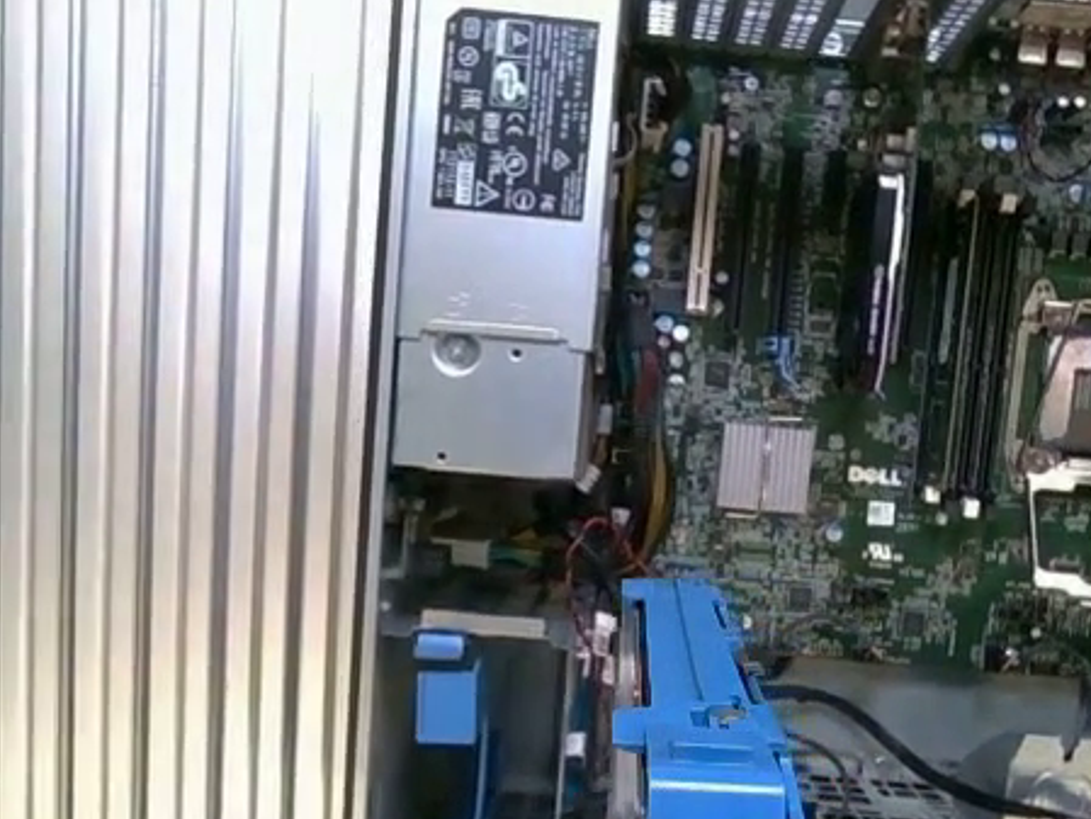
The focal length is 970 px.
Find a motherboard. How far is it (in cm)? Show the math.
Position in the image: (956, 314)
Opposite edges: (927, 661), (973, 65)
Span in the image = √((973 − 927)² + (661 − 65)²) = 598 px
Real span ≈ 29.2 cm
Depth = focal length × real span ÷ span in the image = 970 × 29.2 ÷ 598 = 47.4 cm
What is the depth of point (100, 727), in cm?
52.7
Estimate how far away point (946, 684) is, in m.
0.501
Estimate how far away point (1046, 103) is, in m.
0.459
